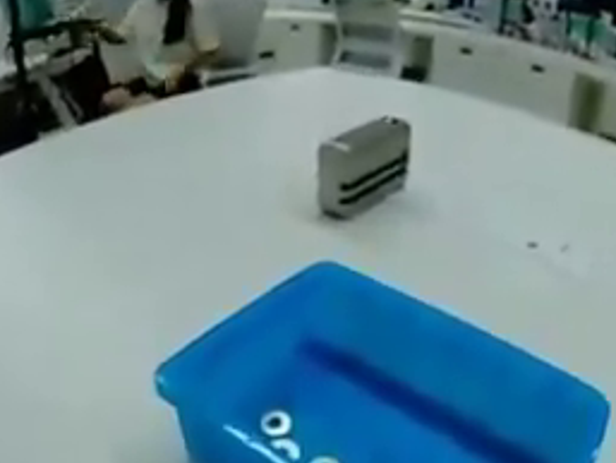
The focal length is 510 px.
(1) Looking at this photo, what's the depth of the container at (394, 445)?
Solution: 22.4 cm.
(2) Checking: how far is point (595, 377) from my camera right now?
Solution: 27.3 cm.
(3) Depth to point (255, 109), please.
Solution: 78.2 cm.
